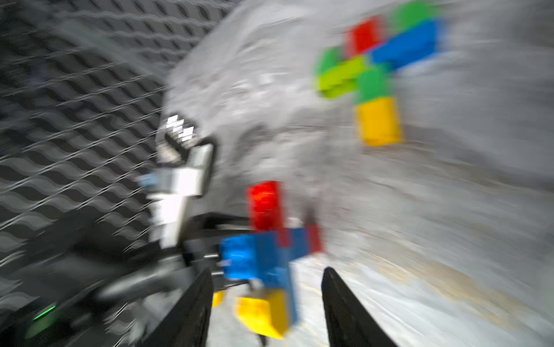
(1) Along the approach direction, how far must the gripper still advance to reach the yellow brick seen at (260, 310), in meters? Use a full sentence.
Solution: For the fingertips to be even with the yellow brick seen at (260, 310), the arm must advance 0.032m.
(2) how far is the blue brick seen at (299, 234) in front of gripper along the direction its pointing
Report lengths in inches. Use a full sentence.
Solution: The approach-axis offset between the TCP and the blue brick seen at (299, 234) is 4.3in.
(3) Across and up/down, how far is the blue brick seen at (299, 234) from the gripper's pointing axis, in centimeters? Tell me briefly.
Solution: It's 3.4cm to the right and 7.5cm down.
